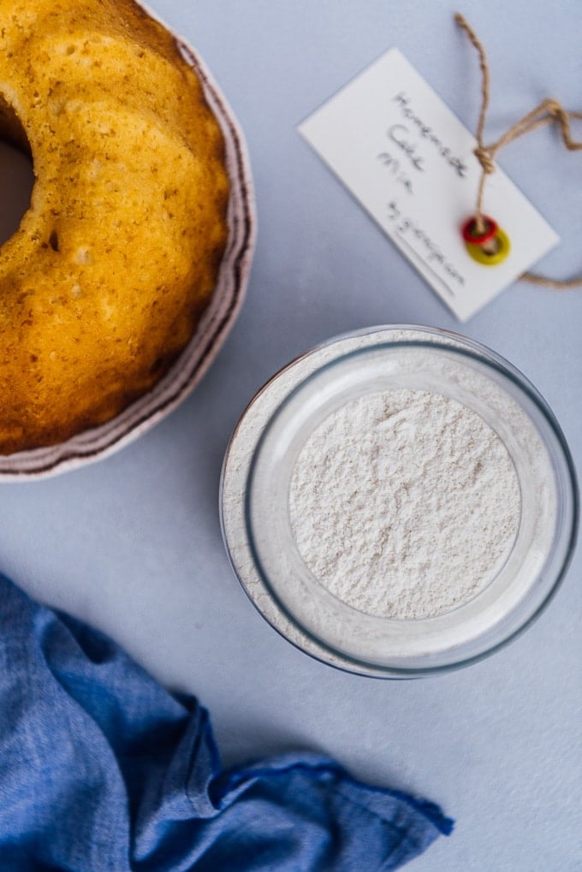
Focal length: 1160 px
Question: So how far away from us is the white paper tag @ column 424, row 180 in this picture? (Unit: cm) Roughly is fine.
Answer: about 39 centimeters

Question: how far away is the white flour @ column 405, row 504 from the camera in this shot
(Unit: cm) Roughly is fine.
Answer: about 35 centimeters

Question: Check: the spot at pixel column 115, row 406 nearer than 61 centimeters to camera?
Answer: yes

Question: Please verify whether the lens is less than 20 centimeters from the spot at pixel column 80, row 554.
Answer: no

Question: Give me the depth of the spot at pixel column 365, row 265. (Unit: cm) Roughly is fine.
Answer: about 40 centimeters

